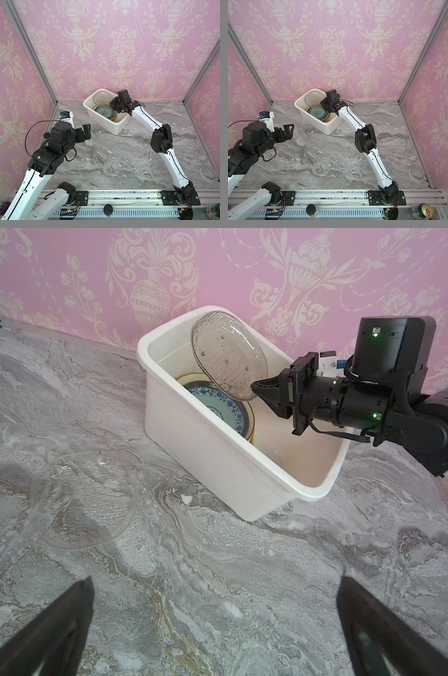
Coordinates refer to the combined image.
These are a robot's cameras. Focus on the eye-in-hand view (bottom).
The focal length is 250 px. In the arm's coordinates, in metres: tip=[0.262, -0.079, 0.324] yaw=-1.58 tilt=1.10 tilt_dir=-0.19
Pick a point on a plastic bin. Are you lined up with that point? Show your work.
Plastic bin: pixel (209, 460)
Going straight down, the gripper lands at: (134, 623)
Error right in the image ≈ 0.075 m
Error up in the image ≈ 0.203 m
Image right, in the arm's axes = (cos(yaw), sin(yaw)) = (cos(-1.58), sin(-1.58)) = (-0.009, -1.000)
Image up, in the arm's axes = (-sin(yaw), cos(yaw)) = (1.000, -0.009)
Move = error right * image right + error up * image up = 0.075 * (-0.009, -1.000) + 0.203 * (1.000, -0.009) = (0.202, -0.077) m
New position = tip + move = (0.262, -0.079) + (0.202, -0.077) = (0.464, -0.156) m
Length of the move = sqrt(0.202^2 + (-0.077)^2) = 0.216 m
Lined up (within 0.02 m)? 0.216 >= 0.02, so no
